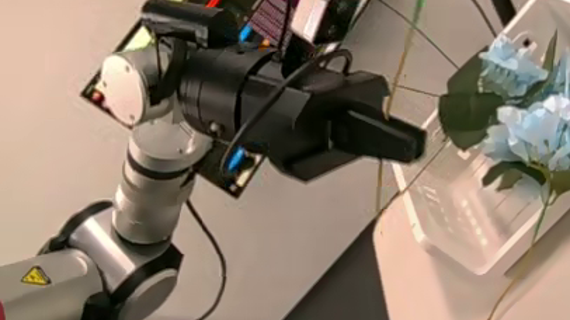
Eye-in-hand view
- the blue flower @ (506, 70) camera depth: 73.1 cm
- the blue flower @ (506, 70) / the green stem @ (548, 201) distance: 17.8 cm
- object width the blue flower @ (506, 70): 7.6 cm
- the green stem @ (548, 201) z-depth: 65.6 cm
